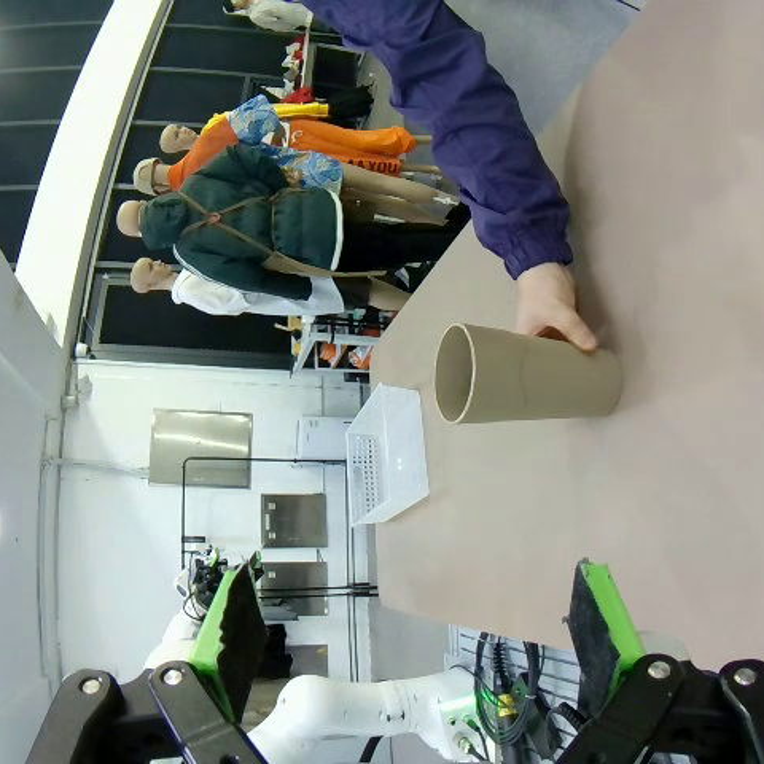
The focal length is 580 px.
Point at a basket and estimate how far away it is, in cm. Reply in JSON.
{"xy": [389, 478], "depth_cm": 113.1}
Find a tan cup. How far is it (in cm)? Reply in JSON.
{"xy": [497, 374], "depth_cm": 45.4}
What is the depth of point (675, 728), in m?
0.09
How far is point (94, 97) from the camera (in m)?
4.17
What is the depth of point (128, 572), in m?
3.79
